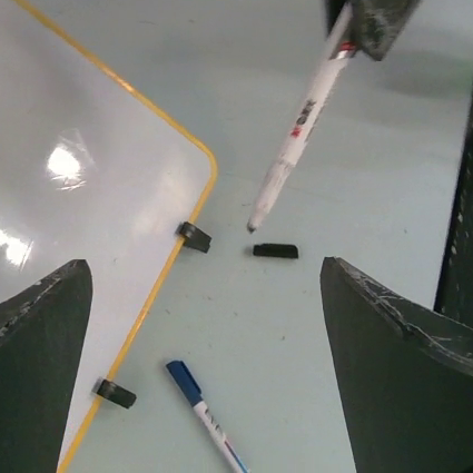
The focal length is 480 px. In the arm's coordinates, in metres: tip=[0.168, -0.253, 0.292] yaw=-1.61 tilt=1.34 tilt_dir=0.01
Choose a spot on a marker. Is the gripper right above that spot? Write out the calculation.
Marker: at (176, 366)
Going straight down, the gripper lands at: (272, 381)
Error right in the image ≈ -0.081 m
Error up in the image ≈ 0.012 m
Image right, in the arm's axes = (cos(yaw), sin(yaw)) = (cos(-1.61), sin(-1.61)) = (-0.039, -0.999)
Image up, in the arm's axes = (-sin(yaw), cos(yaw)) = (0.999, -0.039)
Move = error right × image right + error up × image up = -0.081 × (-0.039, -0.999) + 0.012 × (0.999, -0.039) = (0.015, 0.080) m
Goal = tip + move = (0.168, -0.253) + (0.015, 0.080) = (0.183, -0.173) m
Distance to move = √(0.015² + 0.080²) = 0.081 m
Lined up (within 0.02 m)? 0.081 ≥ 0.02, so no
